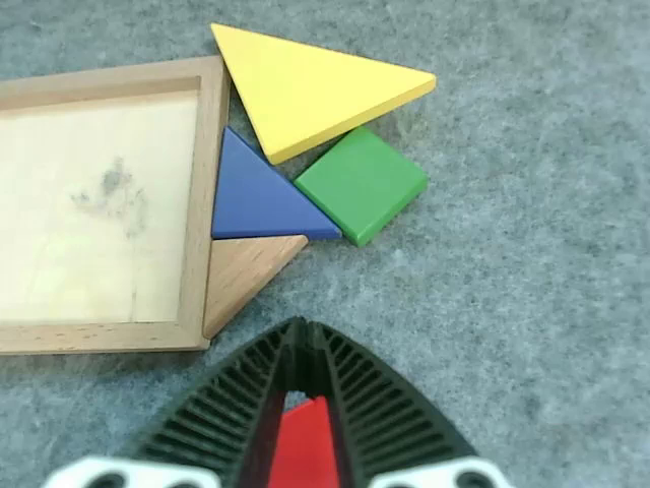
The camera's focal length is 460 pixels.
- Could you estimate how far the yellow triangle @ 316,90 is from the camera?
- about 17.1 centimetres
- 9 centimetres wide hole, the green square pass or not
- yes
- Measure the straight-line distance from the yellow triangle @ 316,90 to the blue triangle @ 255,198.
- about 4.6 centimetres
